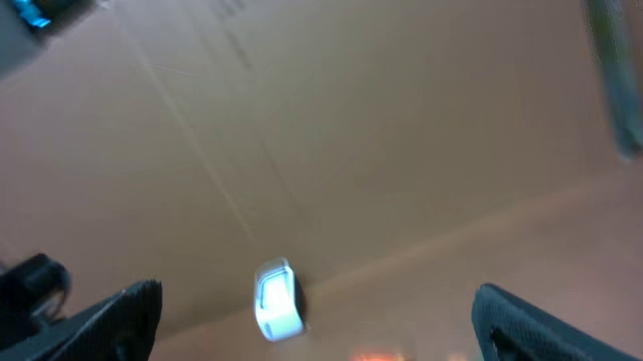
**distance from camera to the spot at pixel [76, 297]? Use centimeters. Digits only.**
92.7

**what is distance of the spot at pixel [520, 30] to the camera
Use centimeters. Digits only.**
60.0

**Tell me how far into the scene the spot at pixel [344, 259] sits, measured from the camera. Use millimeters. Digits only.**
793

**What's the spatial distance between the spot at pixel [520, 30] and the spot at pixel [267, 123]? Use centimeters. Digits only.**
52.2

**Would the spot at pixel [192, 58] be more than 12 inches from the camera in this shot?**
Yes.

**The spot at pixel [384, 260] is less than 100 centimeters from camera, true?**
Yes.

